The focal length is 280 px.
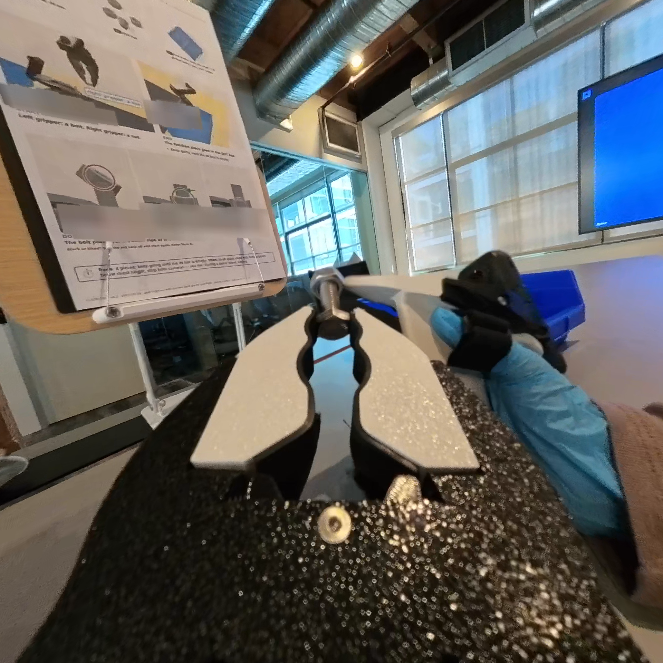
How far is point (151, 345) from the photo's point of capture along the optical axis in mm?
3389

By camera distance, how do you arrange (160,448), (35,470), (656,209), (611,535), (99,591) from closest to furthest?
(99,591), (160,448), (611,535), (35,470), (656,209)

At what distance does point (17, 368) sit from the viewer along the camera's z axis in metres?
2.550

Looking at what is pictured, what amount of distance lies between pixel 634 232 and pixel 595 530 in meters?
4.114

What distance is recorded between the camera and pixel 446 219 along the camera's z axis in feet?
13.135

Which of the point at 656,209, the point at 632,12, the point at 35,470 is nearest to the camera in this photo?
the point at 35,470

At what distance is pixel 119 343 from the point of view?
316.2 cm

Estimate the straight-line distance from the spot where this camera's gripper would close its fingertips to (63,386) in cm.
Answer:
387.4

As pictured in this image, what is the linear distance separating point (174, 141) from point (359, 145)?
4.413 meters

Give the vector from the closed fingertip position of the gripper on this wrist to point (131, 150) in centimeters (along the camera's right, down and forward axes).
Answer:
(-24.6, -21.3, 19.7)

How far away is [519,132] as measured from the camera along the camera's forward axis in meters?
3.214

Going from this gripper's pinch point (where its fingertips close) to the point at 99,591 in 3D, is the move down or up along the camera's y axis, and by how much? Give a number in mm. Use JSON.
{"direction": "down", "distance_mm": 51}

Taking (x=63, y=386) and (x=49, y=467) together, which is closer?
(x=49, y=467)

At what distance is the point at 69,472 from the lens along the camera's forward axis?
0.974 ft

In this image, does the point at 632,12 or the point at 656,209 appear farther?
the point at 632,12

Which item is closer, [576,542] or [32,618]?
[576,542]

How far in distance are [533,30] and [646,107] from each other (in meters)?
1.363

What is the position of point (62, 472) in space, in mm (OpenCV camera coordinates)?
(-287, 150, 297)

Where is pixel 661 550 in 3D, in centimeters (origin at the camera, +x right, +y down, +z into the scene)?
(13.0, 8.6, 10.9)

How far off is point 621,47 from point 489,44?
127.2 cm

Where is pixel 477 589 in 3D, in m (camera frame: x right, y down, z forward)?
(0.022, 0.039, 0.042)

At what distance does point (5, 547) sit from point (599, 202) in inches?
117.77

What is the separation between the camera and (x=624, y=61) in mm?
2584

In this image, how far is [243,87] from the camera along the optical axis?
9.050 feet

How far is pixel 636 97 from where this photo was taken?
176.2 cm

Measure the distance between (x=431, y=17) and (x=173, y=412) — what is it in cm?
383.8

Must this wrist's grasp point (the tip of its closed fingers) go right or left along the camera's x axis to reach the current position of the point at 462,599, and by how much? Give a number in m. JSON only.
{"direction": "right", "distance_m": 0.019}
